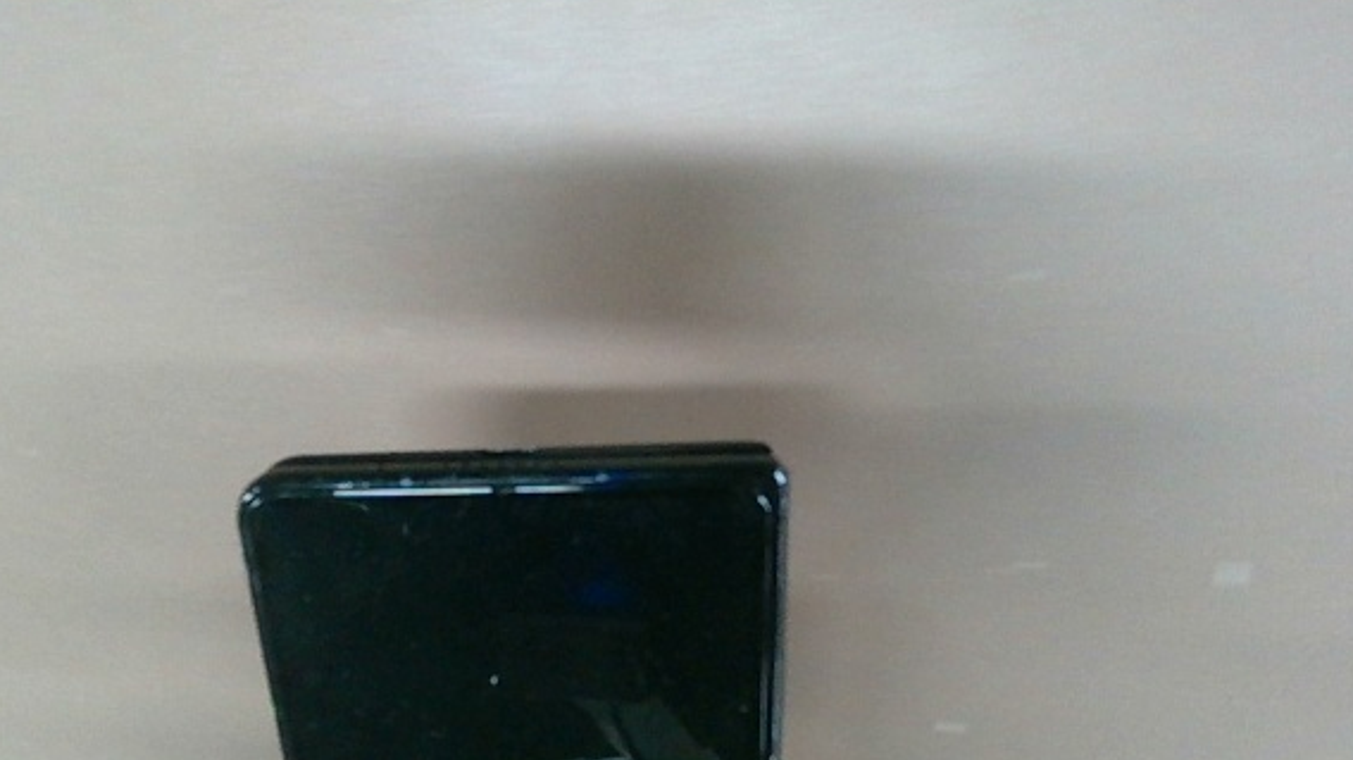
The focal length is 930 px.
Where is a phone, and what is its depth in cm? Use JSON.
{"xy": [525, 642], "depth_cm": 12.4}
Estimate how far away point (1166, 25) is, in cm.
16.1
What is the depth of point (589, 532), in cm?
11.8
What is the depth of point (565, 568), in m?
0.12
